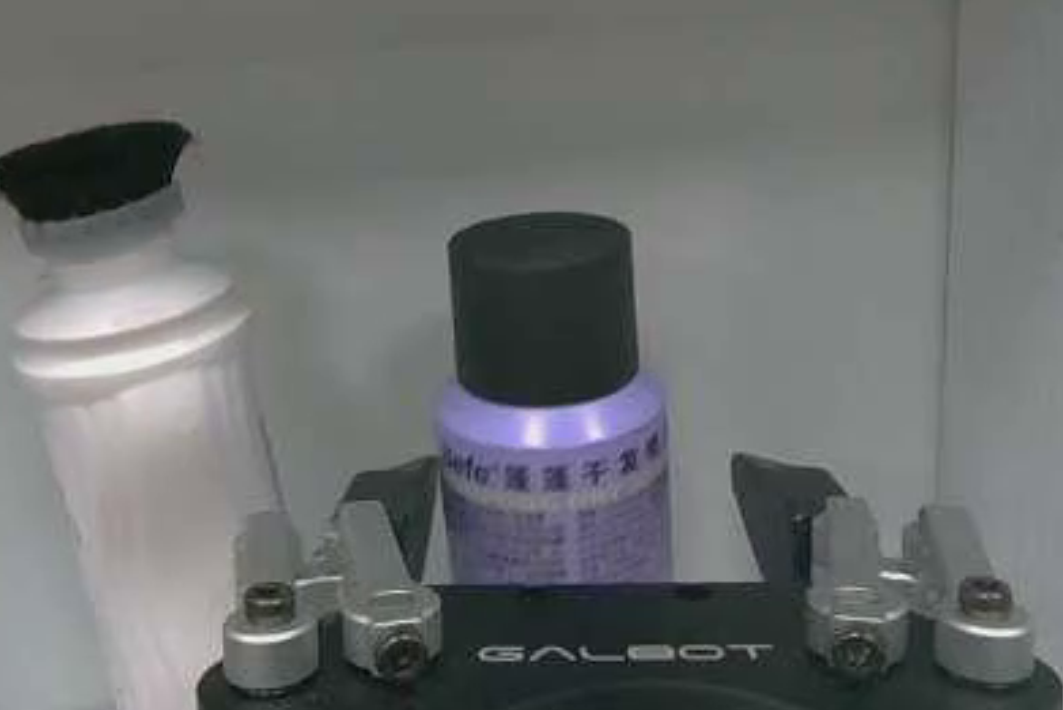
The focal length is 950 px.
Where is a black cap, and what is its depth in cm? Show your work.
Location: (80, 175)
Endpoints: (2, 194), (184, 148)
Size in pixels = √((184 - 2)² + (194 - 148)²) = 188 px
Physical size ≈ 2.8 cm
Distance = focal length × physical size / size in pixels = 950 × 2.8 / 188 = 14.1 cm
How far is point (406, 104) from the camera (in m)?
0.205
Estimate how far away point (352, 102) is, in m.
0.203
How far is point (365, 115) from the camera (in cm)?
20.4
